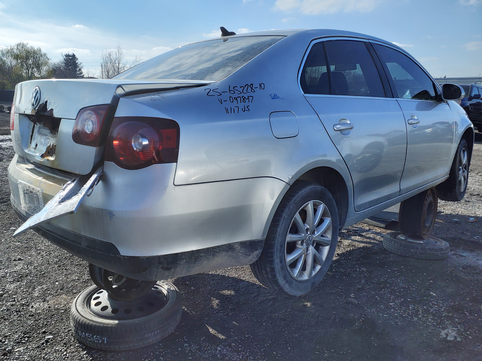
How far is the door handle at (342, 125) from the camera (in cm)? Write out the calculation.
Edges: (333, 126), (353, 125)
True size ≈ 10.5 cm
Apparent size = sqrt((353 - 333)^2 + (126 - 125)^2) = 20 px
Focal length ≈ 360 px
Distance = focal length * true size / apparent size = 360 * 10.5 / 20 = 189.0 cm
